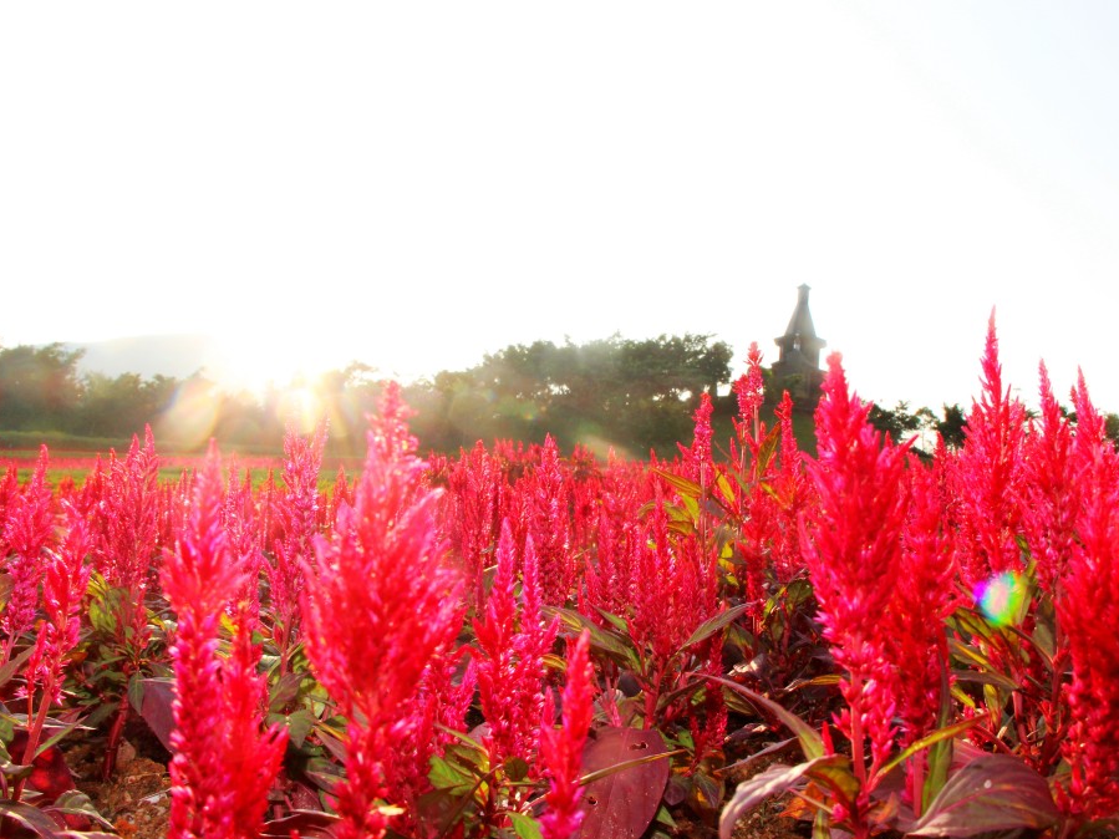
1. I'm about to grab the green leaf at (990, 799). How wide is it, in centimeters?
About 4.5 centimeters
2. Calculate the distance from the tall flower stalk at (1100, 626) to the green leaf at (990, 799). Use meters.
About 0.125 meters
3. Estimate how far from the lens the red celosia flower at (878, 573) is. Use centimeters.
About 50.0 centimeters
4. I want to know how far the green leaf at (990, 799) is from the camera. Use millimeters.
About 540 millimeters
